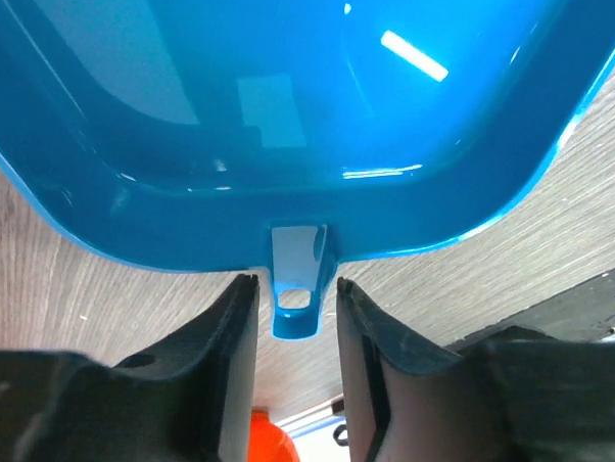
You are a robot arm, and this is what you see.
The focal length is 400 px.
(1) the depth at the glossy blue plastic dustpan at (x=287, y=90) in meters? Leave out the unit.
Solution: 0.095
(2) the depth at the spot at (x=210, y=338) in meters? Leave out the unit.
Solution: 0.087
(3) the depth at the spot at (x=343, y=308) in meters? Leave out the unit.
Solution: 0.121
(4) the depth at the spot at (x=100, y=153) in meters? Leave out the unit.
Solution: 0.103
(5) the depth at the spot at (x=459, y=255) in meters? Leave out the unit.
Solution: 0.170
